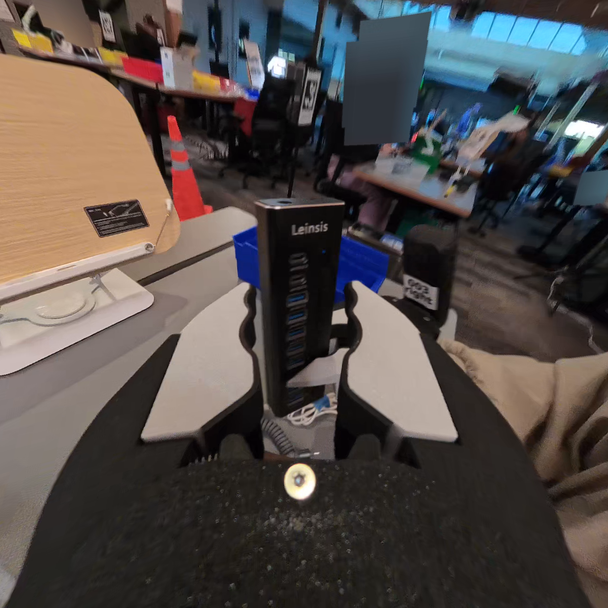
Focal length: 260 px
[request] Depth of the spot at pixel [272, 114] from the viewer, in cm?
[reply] 264.2 centimetres.
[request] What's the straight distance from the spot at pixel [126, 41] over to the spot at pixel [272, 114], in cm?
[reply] 314.7 centimetres.
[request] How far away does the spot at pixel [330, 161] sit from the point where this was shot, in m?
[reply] 2.076 metres.
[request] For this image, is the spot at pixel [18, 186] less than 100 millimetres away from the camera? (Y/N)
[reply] N.
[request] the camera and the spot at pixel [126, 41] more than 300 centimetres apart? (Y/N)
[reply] Y.
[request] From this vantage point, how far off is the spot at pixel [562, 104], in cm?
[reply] 458.4 centimetres.
